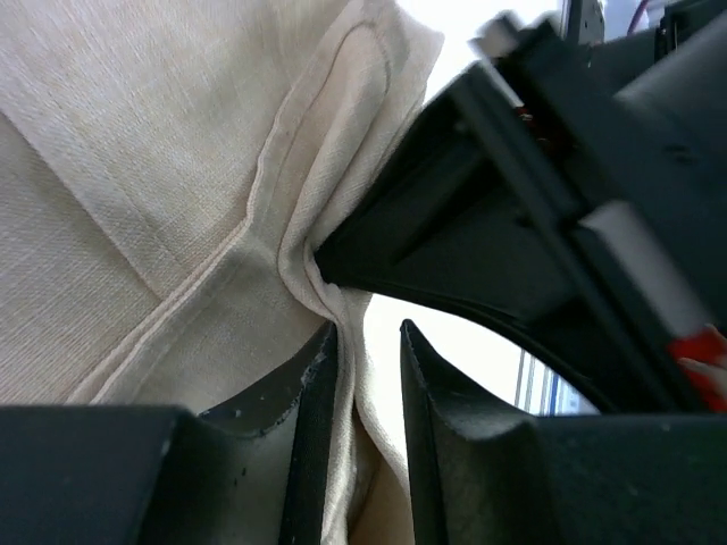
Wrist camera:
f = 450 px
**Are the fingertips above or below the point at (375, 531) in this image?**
above

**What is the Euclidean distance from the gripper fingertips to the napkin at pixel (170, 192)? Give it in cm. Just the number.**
7.3

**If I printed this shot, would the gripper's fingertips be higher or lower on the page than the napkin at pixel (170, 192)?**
lower

